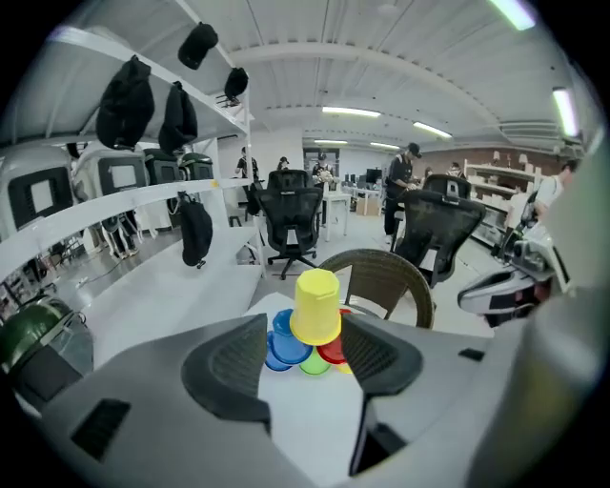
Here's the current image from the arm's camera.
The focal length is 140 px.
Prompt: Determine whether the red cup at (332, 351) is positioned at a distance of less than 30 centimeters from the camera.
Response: yep

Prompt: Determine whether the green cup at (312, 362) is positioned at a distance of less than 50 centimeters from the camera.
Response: yep

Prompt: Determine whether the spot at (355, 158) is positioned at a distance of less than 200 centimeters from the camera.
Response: nope

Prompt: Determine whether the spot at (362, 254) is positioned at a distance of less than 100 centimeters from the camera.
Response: yep

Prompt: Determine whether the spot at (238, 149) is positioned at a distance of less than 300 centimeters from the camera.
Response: nope

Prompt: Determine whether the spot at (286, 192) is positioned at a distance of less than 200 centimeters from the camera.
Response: yep

